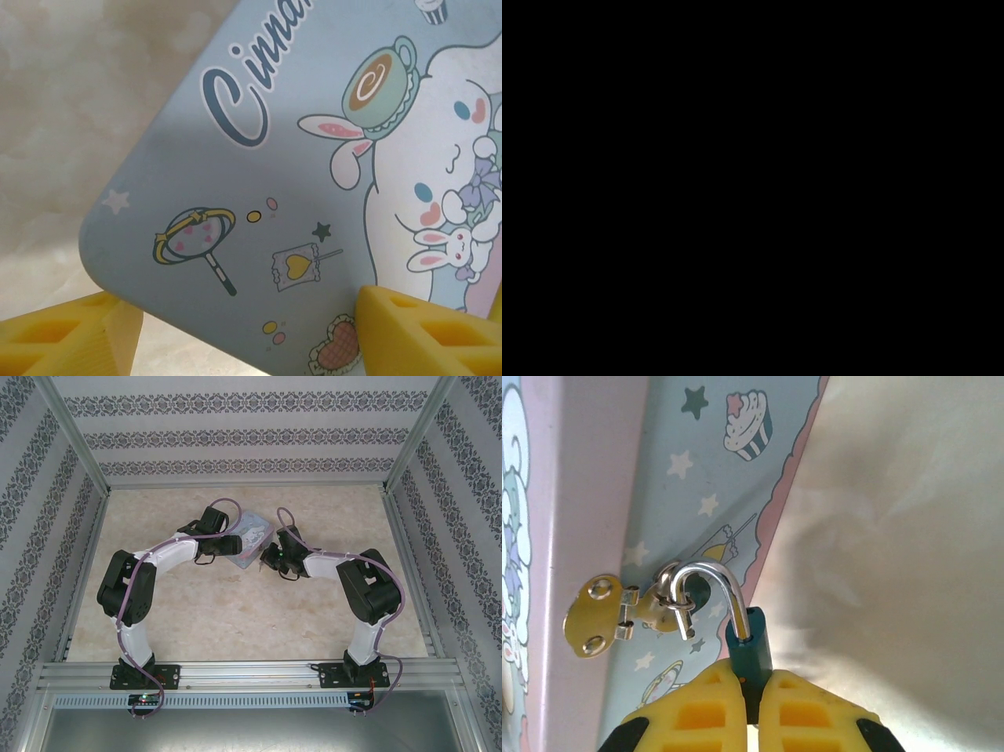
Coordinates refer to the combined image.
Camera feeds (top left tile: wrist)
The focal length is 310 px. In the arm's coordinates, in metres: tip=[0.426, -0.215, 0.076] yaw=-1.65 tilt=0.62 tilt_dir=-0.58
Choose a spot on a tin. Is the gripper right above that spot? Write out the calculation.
Tin: at (258, 180)
Going straight down, the gripper lands at: (248, 303)
Offset right in the image ≈ -0.003 m
Offset up in the image ≈ 0.036 m
Image right, in the arm's axes = (cos(yaw), sin(yaw)) = (cos(-1.65), sin(-1.65)) = (-0.079, -0.997)
Image up, in the arm's axes = (-sin(yaw), cos(yaw)) = (0.997, -0.079)
Move = offset right × image right + offset up × image up = -0.003 × (-0.079, -0.997) + 0.036 × (0.997, -0.079) = (0.036, 0.000) m
Goal = tip + move = (0.426, -0.215) + (0.036, 0.000) = (0.462, -0.215) m
Distance to move = √(0.036² + 0.000²) = 0.036 m
Lined up (within 0.02 m)? 0.036 ≥ 0.02, so no
